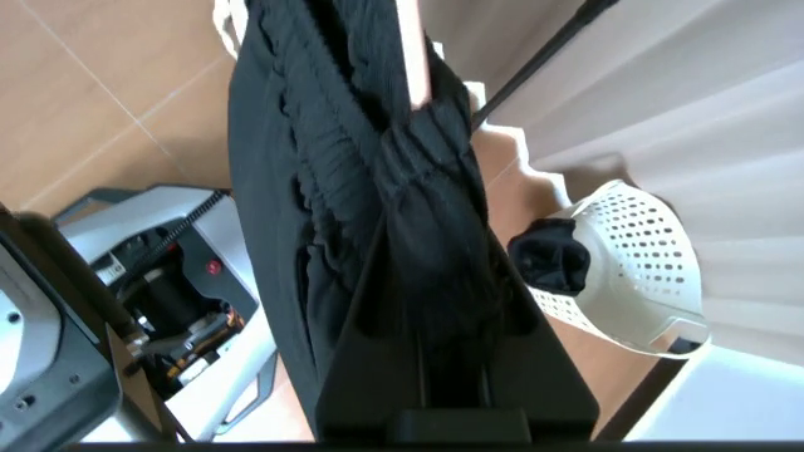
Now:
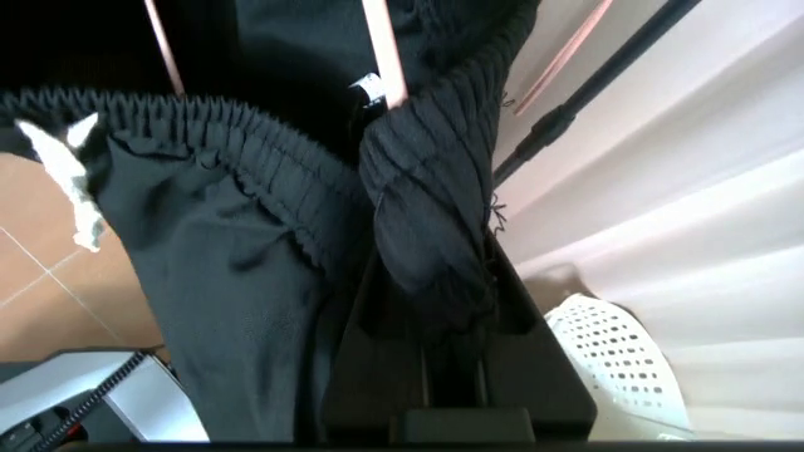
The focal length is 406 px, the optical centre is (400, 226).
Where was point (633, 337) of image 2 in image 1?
[668, 230]
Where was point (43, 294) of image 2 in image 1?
[134, 141]
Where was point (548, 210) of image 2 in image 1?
[605, 94]
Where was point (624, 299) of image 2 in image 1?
[665, 192]
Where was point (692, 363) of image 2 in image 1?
[718, 258]
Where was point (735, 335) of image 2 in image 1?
[770, 233]
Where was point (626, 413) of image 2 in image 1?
[643, 299]
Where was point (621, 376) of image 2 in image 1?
[647, 266]
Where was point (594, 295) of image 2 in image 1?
[636, 185]
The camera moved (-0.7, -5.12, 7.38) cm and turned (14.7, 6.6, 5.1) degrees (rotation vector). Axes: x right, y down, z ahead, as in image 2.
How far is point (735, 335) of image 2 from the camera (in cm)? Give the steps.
In image 1: (770, 233)
Lens distortion: small
Corrected for the turn = (770, 233) rotated by (-14.7, -6.6, -5.1) degrees = (704, 305)
Disparity in x = 704 - 735 = -31 px
Pixels from centre = 704 - 400 = 304 px
Depth = (focal length * move right - pixels from centre * move ahead) / disparity = (406 * (-0.7) - 304 * 7.38) / (-31) = (-284.2 - 2243.52) / (-31) = -2527.72 / (-31) = 81.5 cm
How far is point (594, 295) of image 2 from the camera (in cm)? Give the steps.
In image 1: (636, 185)
Lens distortion: small
Corrected for the turn = (636, 185) rotated by (-14.7, -6.6, -5.1) degrees = (577, 271)
Disparity in y = 271 - 295 = -24 px
Pixels from centre = 271 - 226 = 45 px
Depth = (focal length * move down - pixels from centre * move ahead) / disparity = (406 * (-5.12) - 45 * 7.38) / (-24) = (-2078.72 - 332.1) / (-24) = -2410.82 / (-24) = 100.5 cm
